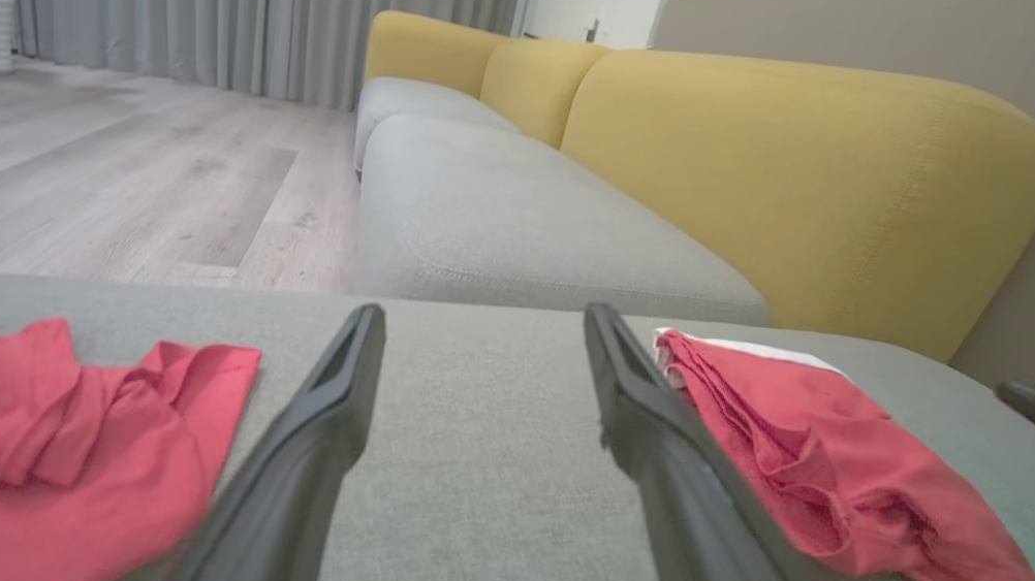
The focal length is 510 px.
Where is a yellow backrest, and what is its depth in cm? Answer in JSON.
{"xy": [854, 181], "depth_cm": 68.3}
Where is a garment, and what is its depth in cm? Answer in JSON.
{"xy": [73, 451], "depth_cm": 16.0}
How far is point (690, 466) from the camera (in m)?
0.068
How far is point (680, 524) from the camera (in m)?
0.064
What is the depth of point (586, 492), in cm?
24.2
